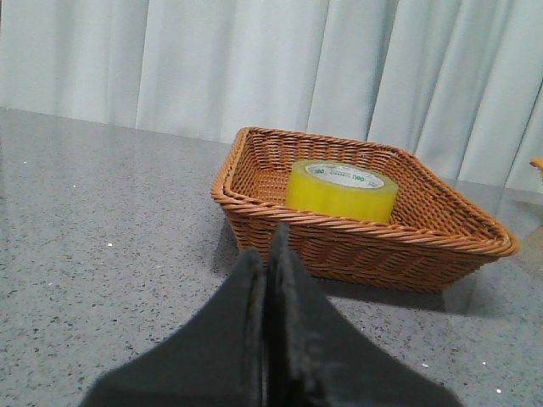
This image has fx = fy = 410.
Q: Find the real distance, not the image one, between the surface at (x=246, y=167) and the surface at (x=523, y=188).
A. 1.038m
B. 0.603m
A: B
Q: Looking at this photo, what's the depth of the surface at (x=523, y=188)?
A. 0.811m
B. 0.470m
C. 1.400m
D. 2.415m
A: A
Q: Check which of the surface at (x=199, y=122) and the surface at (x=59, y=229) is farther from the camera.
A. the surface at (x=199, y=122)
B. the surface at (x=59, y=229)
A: A
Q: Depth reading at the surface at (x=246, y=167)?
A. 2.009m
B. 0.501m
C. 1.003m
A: B
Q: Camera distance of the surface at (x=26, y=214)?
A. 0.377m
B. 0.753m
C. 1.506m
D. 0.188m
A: A
